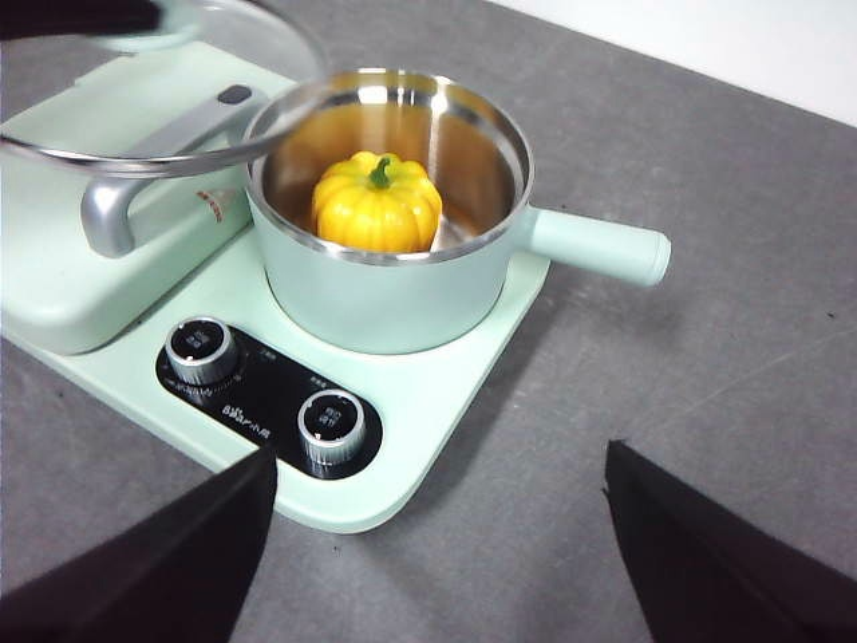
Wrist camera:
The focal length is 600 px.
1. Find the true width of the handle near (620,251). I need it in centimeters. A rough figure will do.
3 cm
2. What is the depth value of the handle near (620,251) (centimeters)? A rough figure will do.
33 cm
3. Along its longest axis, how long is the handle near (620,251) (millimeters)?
77 mm
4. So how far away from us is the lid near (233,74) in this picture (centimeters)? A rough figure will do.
45 cm
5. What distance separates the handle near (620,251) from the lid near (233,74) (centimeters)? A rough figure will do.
31 cm
